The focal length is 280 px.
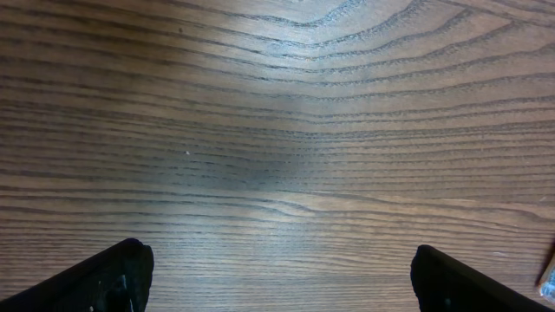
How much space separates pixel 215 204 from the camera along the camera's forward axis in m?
0.174

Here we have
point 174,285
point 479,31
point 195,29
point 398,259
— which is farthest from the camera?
point 398,259

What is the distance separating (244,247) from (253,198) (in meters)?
0.038

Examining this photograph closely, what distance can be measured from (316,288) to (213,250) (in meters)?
0.088

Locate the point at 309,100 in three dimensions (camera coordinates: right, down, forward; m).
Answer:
(0.017, -0.032, 0.158)

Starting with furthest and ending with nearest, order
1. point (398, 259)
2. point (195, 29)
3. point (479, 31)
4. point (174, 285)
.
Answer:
point (398, 259) > point (174, 285) > point (479, 31) > point (195, 29)

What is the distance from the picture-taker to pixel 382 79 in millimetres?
161

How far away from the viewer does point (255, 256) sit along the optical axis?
195 mm

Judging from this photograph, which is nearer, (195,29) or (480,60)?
(195,29)

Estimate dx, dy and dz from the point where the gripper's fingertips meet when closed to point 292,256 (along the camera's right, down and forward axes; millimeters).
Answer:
(11, 38, 106)

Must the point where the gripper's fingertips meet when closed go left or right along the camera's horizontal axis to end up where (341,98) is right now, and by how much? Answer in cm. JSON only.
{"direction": "right", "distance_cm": 3.7}

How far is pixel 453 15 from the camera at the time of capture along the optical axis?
153 millimetres

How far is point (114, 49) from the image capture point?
0.132 metres

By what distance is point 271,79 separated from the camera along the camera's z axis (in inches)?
5.91

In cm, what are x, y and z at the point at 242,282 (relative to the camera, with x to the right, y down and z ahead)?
(-2.6, 9.1, 20.3)

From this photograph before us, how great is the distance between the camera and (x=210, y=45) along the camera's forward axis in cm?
13.9

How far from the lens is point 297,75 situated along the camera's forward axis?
152mm

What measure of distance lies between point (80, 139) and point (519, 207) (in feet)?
1.018

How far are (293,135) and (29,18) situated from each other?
0.134 meters

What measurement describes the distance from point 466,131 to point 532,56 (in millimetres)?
56

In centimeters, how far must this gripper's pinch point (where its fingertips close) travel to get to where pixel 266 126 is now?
8.3

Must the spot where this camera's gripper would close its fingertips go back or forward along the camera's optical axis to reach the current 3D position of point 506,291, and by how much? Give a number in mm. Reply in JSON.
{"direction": "back", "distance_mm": 32}

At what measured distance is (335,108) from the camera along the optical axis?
0.163 m

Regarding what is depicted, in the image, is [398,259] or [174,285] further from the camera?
[398,259]

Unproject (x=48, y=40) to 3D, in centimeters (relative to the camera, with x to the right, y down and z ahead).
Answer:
(-10.4, -5.3, 12.6)

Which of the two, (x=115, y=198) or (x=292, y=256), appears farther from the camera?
(x=292, y=256)

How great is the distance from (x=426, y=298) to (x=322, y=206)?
104 mm
